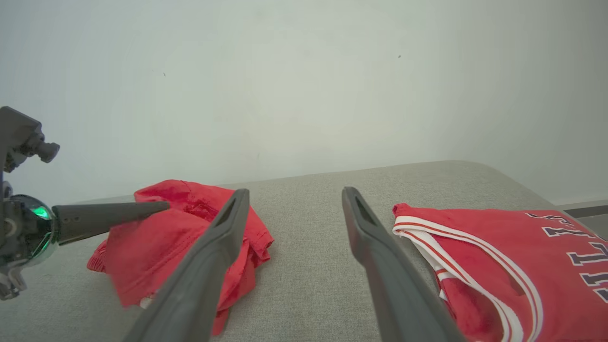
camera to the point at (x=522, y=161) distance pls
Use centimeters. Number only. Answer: 62
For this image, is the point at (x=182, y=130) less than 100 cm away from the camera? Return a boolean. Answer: True
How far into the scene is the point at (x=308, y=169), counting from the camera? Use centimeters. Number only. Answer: 66
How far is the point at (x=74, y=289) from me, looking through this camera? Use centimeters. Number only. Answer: 28
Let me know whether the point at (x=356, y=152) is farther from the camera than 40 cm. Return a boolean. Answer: True
